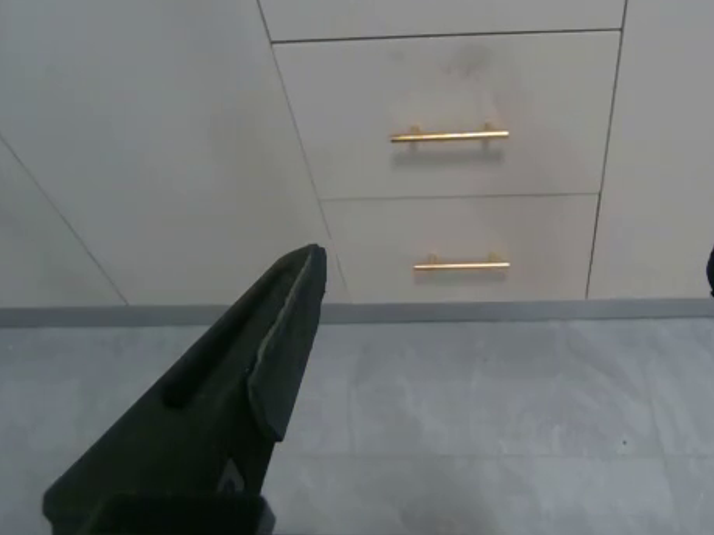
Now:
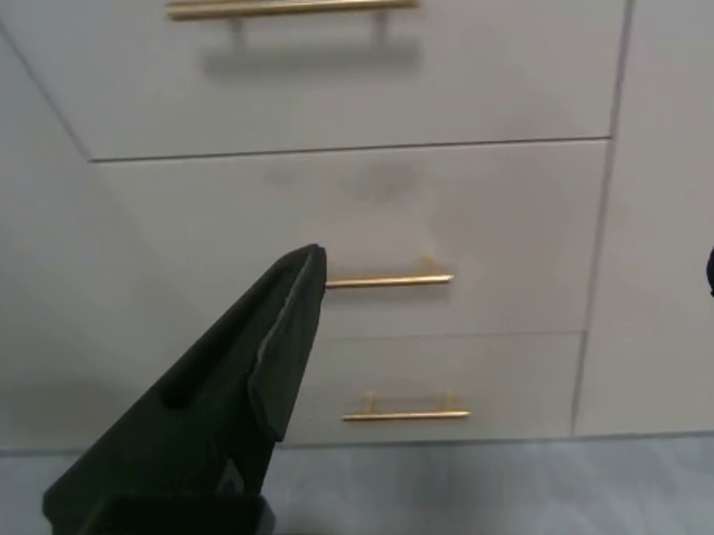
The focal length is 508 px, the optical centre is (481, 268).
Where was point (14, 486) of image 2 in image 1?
[142, 347]
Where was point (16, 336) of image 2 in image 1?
[179, 196]
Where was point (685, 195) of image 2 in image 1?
[668, 73]
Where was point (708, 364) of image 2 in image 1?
[691, 229]
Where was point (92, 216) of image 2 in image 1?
[265, 86]
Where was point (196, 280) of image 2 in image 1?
[324, 142]
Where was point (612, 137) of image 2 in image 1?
[622, 28]
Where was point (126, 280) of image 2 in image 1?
[274, 142]
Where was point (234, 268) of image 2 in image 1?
[352, 131]
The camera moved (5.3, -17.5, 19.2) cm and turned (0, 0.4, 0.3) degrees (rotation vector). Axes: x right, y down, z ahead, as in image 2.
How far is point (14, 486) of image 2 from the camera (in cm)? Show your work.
Match in image 1: (142, 347)
Lens distortion: small
Without the rotation = (142, 347) rotated by (0, -0.4, -0.3) degrees = (137, 349)
Disparity in y = 349 − 486 = -137 px
Pixels from centre = 349 − 268 = 81 px
Depth = (focal length × move down − pixels from centre × move ahead) ÷ disparity = (508 × (-17.5) − 81 × 19.2) ÷ (-137) = (-8890 − 1555.2) ÷ (-137) = -10445.2 ÷ (-137) = 76.2 cm
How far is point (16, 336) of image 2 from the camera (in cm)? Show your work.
Match in image 1: (179, 196)
Lens distortion: small
Without the rotation = (179, 196) rotated by (0, -0.4, -0.3) degrees = (174, 197)
Disparity in x = 174 − 16 = 158 px
Pixels from centre = 174 − 481 = -307 px
Depth = (focal length × move right − pixels from centre × move ahead) ÷ disparity = (508 × 5.3 − (-307) × 19.2) ÷ 158 = (2692.4 − (-5894.4)) ÷ 158 = 8586.8 ÷ 158 = 54.3 cm
